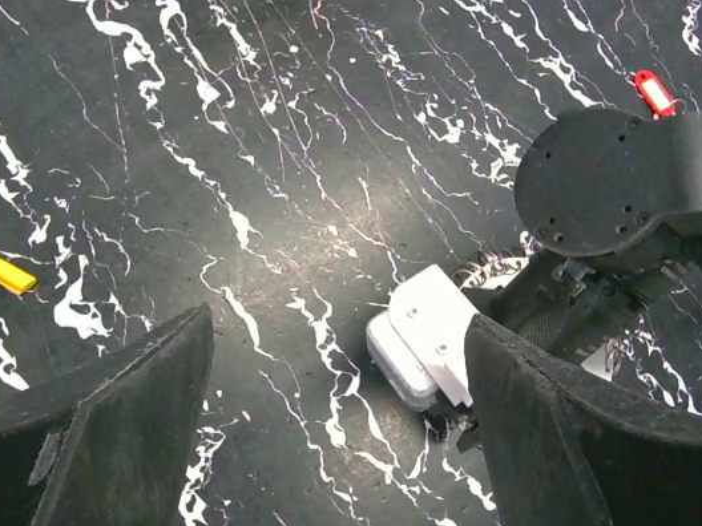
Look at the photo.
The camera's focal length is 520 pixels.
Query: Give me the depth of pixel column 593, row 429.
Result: 7.4 cm
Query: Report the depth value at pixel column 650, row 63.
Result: 49.5 cm
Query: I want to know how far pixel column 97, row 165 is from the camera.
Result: 36.6 cm
